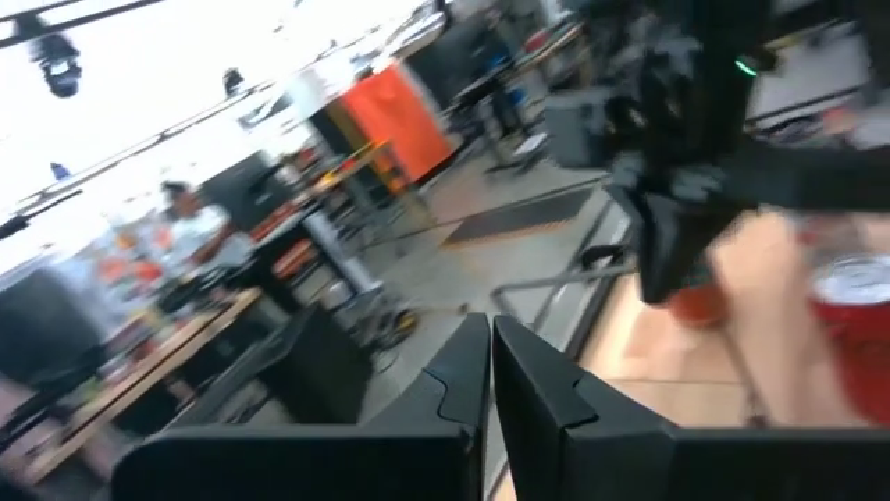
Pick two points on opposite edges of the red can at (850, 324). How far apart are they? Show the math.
True size ~ 11.0 cm
Edges: (850, 256), (850, 400)
Size in pixels = 400 - 256 = 144 px
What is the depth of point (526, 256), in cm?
299.6
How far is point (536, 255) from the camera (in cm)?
293.6
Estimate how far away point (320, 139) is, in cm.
489.4
